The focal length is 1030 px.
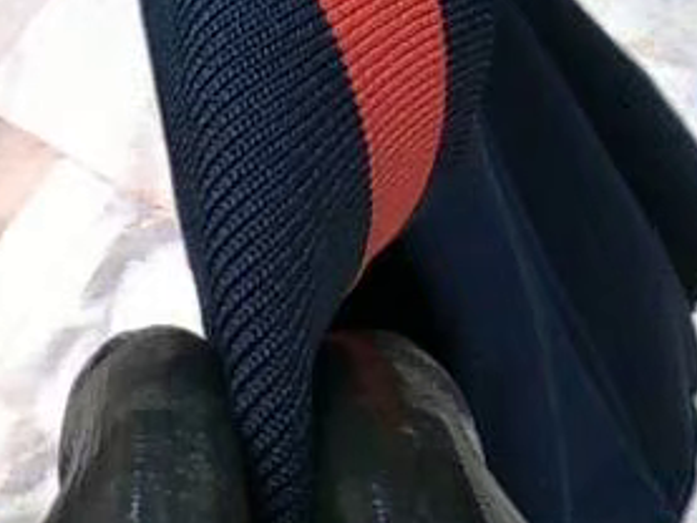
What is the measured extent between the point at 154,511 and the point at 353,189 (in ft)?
0.10

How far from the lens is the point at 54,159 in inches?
45.42

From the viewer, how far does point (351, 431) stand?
68mm

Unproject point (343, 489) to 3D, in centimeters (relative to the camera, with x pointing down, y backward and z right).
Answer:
(1.4, -6.5, 0.0)

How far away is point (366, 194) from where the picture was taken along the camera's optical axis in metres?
0.08

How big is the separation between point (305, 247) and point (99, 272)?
1.03 metres

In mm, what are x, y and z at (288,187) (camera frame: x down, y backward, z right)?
(-5, -73, -4)

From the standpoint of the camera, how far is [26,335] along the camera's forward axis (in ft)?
3.58

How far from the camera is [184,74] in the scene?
7.5 cm

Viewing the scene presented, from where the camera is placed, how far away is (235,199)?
0.07m

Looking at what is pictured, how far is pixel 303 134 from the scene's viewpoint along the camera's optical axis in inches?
2.91

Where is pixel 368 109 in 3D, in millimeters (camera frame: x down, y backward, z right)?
(-11, -77, 1)

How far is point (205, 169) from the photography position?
0.07m

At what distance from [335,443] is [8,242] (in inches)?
45.34

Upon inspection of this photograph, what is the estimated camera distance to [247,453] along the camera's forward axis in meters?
0.07

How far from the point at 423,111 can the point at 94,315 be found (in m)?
1.01
